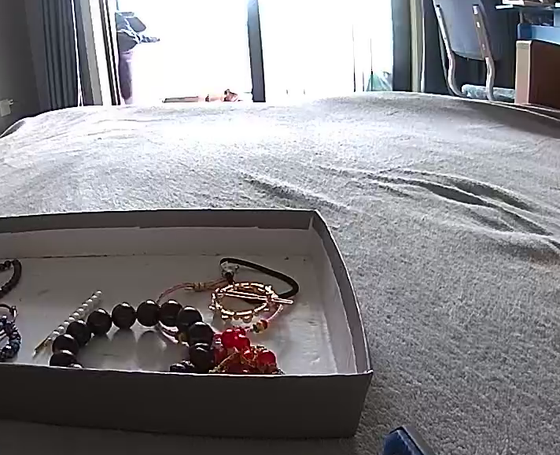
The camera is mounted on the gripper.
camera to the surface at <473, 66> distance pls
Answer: 1528 millimetres
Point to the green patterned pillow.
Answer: not visible
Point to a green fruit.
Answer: green fruit not found
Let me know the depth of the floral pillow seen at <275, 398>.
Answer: no floral pillow visible
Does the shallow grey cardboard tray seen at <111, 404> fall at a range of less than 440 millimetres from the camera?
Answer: yes
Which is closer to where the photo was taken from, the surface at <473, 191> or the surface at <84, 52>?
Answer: the surface at <473, 191>
